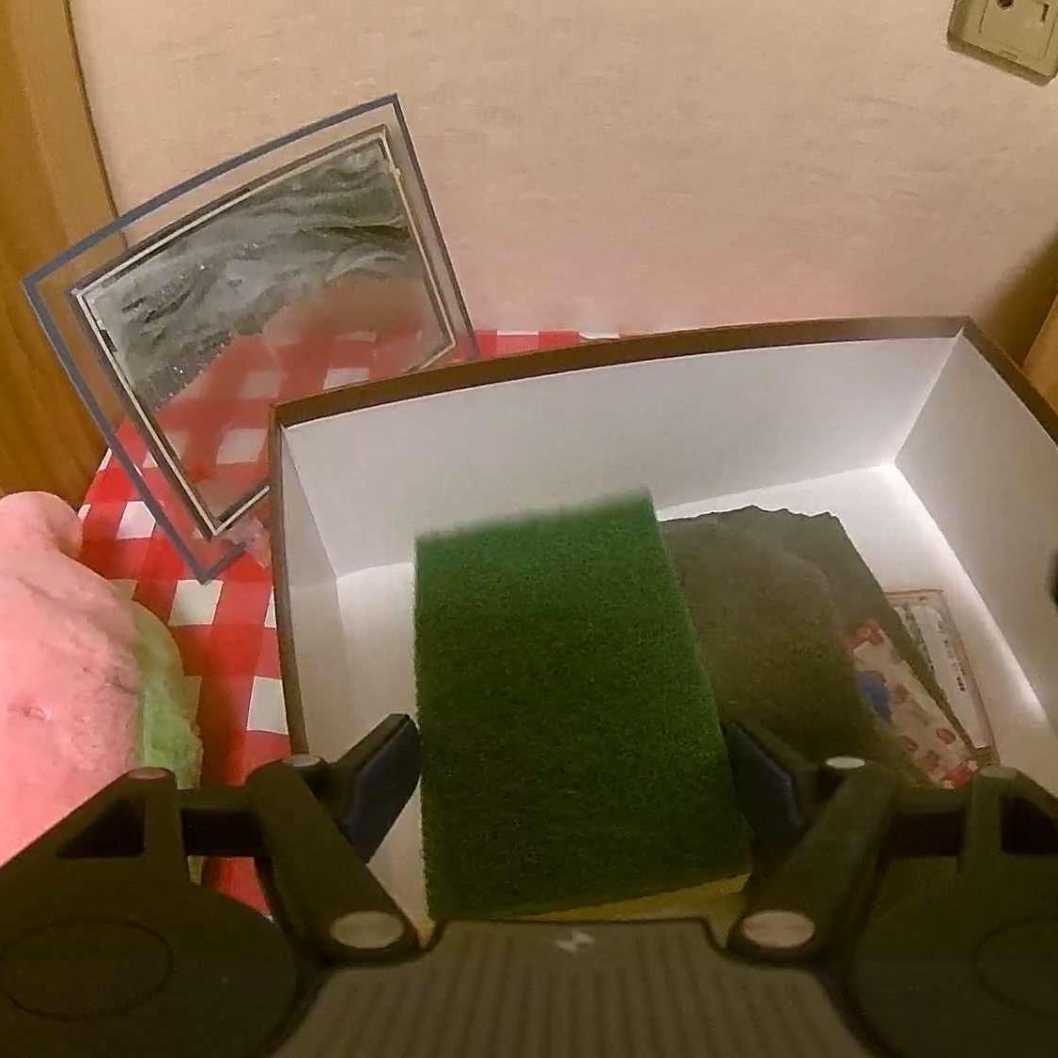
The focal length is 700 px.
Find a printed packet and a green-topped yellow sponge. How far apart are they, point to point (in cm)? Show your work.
Printed packet: at (915, 686), depth: about 29.3 cm
Green-topped yellow sponge: at (567, 695), depth: about 13.2 cm
Gap in the image plane: about 16.3 cm
Depth gap = 29.3 - 13.2 = 16.1 cm
Distance = sqrt(gap in the image plane^2 + depth gap^2) = sqrt(16.3^2 + 16.1^2) = 22.9 cm
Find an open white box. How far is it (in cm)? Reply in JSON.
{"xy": [605, 432], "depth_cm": 30.8}
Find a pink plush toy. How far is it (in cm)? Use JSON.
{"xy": [4, 676], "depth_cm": 15.5}
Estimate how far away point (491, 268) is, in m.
0.431
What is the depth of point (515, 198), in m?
0.392
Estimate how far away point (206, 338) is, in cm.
28.2
